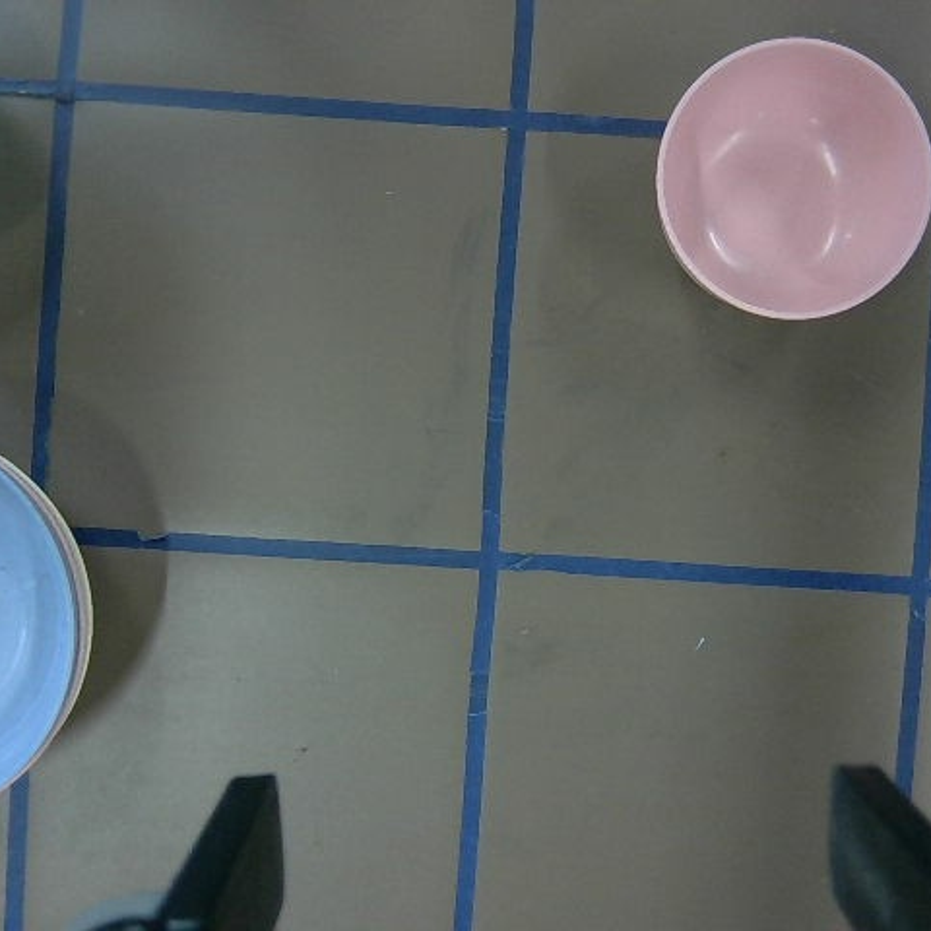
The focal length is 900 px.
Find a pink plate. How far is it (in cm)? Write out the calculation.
Position in the image: (796, 175)
Endpoints: (796, 39), (796, 319)
Size in pixels = 319 - 39 = 280 px
True size ~ 13.7 cm
Distance = focal length * true size / size in pixels = 900 * 13.7 / 280 = 44.0 cm
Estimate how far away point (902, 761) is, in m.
0.496
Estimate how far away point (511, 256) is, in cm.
48.6
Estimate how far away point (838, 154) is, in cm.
47.1
